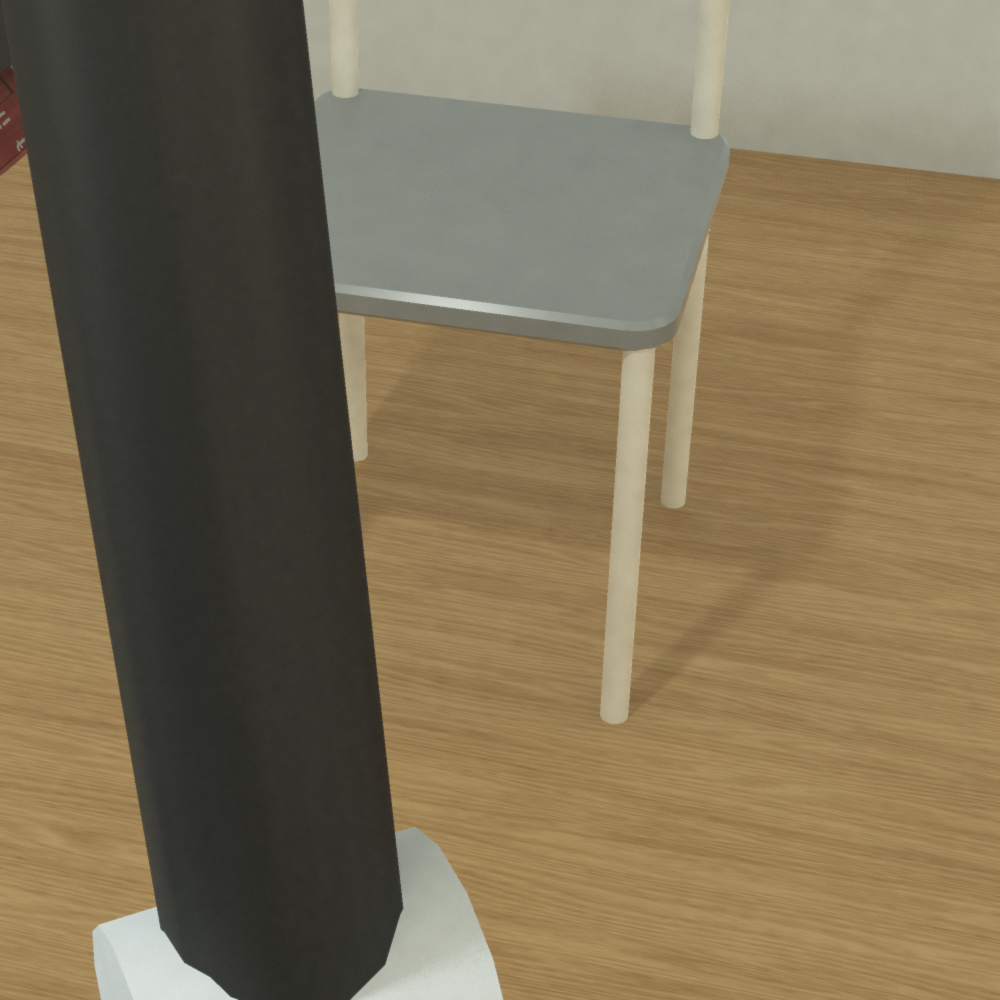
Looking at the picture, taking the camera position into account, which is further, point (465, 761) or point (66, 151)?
point (465, 761)

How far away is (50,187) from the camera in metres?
0.50

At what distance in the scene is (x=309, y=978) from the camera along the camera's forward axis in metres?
0.58

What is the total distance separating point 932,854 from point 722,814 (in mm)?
196

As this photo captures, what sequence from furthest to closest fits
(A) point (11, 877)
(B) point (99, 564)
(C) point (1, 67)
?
1. (A) point (11, 877)
2. (C) point (1, 67)
3. (B) point (99, 564)

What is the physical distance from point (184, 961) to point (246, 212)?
233 mm

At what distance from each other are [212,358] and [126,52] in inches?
3.11

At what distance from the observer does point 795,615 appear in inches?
83.59

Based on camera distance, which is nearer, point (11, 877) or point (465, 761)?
point (11, 877)

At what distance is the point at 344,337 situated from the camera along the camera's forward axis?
7.381ft

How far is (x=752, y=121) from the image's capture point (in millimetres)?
3027

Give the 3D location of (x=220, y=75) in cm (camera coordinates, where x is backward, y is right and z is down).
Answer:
(-47.9, -6.7, -10.2)

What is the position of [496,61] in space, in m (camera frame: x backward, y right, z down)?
(-3.067, -0.005, -0.676)

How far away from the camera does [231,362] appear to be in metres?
0.51

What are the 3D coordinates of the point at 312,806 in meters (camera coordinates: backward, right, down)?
(-0.563, -0.053, 0.087)

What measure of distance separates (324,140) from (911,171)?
1.30 metres

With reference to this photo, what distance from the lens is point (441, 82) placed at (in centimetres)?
310.8

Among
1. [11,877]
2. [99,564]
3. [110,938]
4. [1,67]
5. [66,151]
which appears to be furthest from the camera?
[11,877]

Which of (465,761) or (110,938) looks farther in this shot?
(465,761)

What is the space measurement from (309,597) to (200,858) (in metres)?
0.09

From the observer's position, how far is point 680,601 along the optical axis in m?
2.14

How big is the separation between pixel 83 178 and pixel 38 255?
7.638ft

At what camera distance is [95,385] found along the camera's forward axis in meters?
0.52
